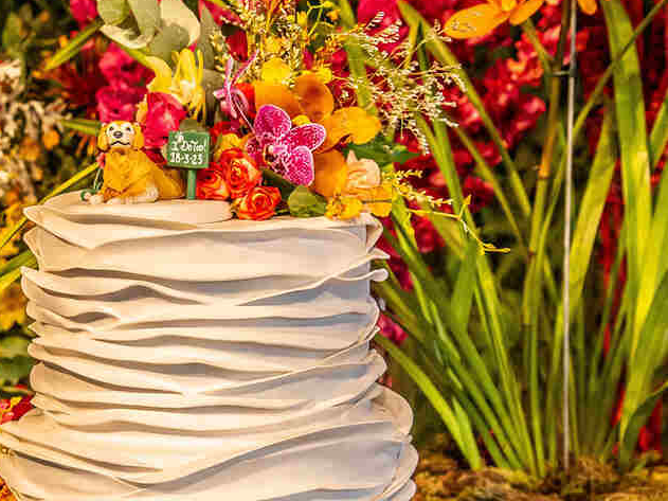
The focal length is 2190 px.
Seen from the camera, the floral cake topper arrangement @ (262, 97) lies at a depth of 137.2 cm.
